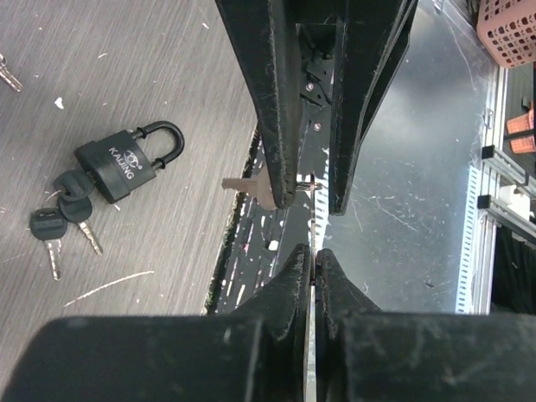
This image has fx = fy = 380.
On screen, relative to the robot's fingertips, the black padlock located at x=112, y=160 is higher.
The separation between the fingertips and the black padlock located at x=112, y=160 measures 269 mm.
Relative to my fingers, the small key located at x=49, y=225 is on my left.
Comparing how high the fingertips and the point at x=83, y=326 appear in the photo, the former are higher.
